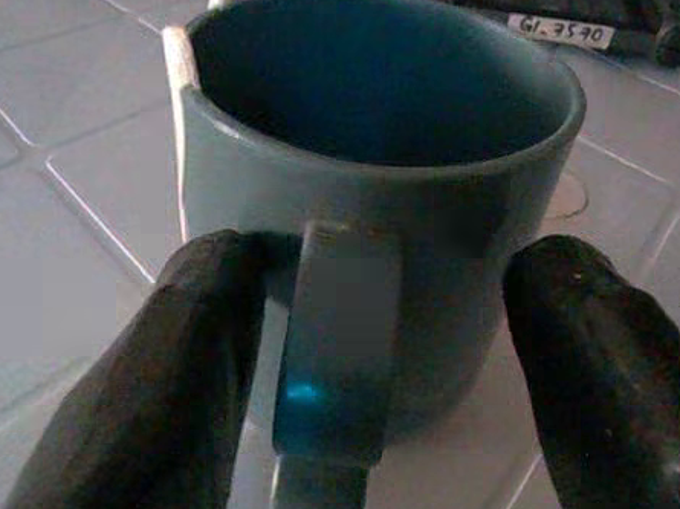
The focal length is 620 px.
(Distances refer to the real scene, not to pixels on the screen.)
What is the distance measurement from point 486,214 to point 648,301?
30 millimetres

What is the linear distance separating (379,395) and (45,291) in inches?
5.08

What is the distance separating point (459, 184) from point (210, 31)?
0.067 metres

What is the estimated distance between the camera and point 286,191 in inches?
3.68

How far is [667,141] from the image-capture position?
27.3cm

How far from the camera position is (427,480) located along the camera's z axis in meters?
0.134

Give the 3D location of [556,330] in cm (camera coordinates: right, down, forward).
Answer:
(2.7, 0.9, 7.8)

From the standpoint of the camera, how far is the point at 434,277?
4.03 inches

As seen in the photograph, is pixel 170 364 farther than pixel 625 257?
No

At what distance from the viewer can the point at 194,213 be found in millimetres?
116

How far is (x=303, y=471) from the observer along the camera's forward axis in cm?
7.7

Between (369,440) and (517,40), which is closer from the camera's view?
(369,440)

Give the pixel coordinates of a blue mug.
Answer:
(382,129)

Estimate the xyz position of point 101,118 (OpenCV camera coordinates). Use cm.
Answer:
(-9.7, -5.5, 24.7)

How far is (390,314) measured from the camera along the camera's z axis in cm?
8.0

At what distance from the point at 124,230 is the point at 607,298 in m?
0.155

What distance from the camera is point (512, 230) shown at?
106 mm

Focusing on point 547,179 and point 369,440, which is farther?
point 547,179
